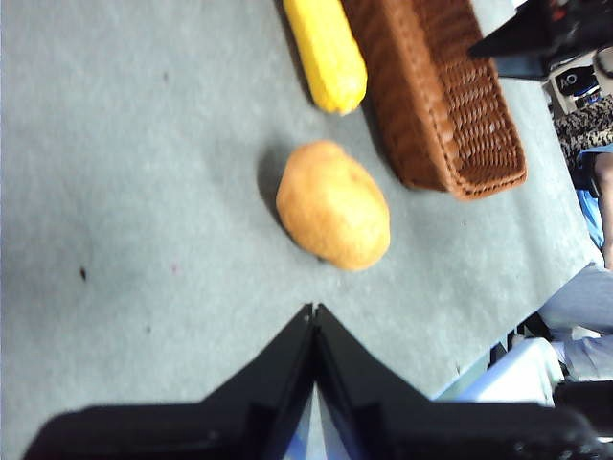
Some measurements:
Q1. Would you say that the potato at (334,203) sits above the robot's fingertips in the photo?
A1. Yes.

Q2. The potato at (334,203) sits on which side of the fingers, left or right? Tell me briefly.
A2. For alignment with the potato at (334,203), the direction of travel is right.

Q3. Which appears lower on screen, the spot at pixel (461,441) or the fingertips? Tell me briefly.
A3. In the picture, the spot at pixel (461,441) appears lower than the fingertips.

